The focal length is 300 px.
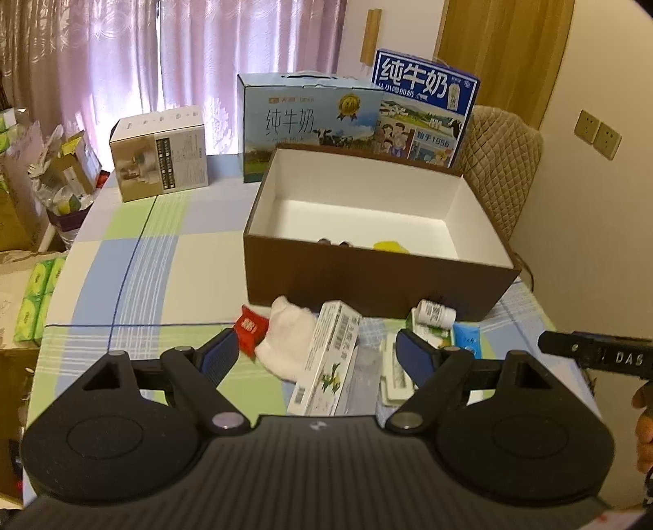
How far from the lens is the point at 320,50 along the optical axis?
1173 mm

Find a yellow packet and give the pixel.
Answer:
(389, 246)

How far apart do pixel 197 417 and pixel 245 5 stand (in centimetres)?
151.6

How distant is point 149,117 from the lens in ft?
1.581

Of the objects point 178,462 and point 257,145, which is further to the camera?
point 257,145

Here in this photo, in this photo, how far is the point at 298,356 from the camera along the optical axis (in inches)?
12.31

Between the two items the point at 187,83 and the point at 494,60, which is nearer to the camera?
the point at 494,60

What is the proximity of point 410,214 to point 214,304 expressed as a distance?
1.279 feet

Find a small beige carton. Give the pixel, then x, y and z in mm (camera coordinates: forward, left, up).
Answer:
(159,153), at (464, 282, 189)

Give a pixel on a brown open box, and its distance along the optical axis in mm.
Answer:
(367, 281), 340 mm

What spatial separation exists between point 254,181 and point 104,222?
30.5 cm

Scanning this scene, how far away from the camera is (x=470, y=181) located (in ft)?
1.564

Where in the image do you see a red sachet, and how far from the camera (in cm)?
[249, 328], 33.5 cm

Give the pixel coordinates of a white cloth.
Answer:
[287,340]

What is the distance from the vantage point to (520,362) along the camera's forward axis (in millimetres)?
77

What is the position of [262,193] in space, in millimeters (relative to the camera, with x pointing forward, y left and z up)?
(383, 72, 86)

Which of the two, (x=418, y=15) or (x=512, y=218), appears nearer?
(x=418, y=15)

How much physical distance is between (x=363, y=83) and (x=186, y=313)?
524mm

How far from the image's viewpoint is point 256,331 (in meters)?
0.337

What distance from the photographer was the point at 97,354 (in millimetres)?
292

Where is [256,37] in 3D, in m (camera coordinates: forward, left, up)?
(1.098, 0.284, 1.014)

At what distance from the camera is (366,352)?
32.3 cm

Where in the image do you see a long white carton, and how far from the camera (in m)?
(328,358), 0.285 m
